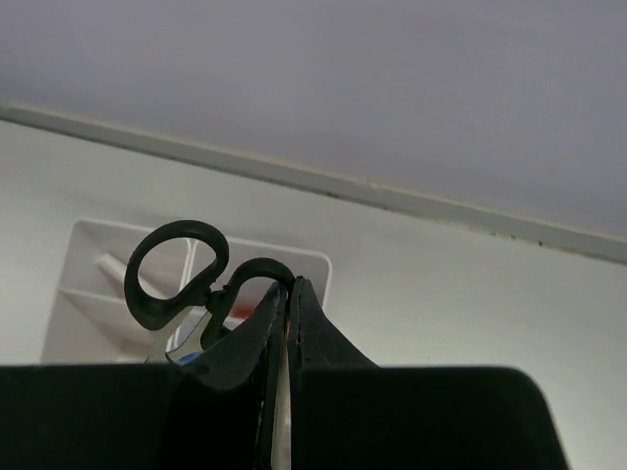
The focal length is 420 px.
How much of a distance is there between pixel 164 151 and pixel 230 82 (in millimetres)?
152

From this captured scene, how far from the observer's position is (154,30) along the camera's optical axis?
409 millimetres

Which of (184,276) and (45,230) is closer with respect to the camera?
(184,276)

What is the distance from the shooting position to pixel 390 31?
1.089ft

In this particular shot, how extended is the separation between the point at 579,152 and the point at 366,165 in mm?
202

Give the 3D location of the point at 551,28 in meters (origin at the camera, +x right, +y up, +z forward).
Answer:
(0.166, 0.145, 0.292)

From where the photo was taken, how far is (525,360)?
1.178 feet

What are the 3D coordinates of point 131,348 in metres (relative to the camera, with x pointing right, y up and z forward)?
(-0.166, -0.104, 0.378)

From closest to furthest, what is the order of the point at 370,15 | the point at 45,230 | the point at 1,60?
the point at 370,15 → the point at 45,230 → the point at 1,60

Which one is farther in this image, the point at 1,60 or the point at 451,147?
the point at 1,60

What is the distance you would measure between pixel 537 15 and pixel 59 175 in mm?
523

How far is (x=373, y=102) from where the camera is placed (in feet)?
1.30

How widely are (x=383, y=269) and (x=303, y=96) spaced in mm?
189

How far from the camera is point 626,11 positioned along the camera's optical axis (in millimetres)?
270

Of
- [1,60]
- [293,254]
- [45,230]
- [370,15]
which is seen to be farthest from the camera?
[1,60]

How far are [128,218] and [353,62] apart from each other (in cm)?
29.4

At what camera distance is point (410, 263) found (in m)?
0.42

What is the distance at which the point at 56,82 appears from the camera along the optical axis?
530mm

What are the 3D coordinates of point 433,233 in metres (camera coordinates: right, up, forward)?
(0.124, 0.002, 0.434)

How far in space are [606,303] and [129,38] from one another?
20.99 inches

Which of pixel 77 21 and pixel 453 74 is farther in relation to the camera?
pixel 77 21

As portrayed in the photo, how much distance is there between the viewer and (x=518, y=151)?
0.39m

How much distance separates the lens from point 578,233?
43.0cm
